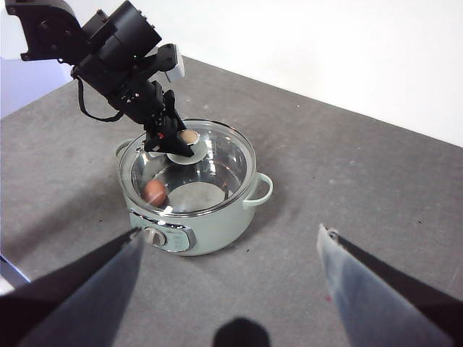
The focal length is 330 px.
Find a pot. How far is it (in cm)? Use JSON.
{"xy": [217, 224], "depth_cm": 52.1}
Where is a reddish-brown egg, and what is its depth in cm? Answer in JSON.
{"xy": [154, 192], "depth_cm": 58.3}
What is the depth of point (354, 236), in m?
0.62
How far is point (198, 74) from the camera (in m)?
1.02
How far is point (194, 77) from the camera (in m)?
1.01
